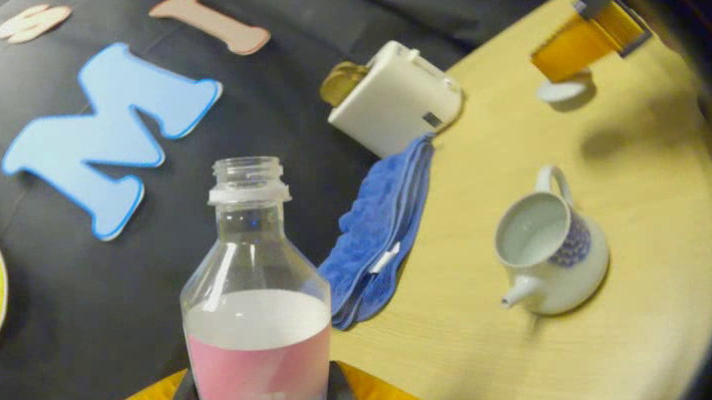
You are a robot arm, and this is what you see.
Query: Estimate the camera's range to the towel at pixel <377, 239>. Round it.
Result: Approximately 48 cm
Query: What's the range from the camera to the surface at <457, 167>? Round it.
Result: Approximately 47 cm
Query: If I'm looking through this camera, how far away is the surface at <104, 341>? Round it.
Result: Approximately 33 cm
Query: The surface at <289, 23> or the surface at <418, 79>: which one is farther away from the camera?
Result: The surface at <289, 23>
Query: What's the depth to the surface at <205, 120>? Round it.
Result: Approximately 52 cm
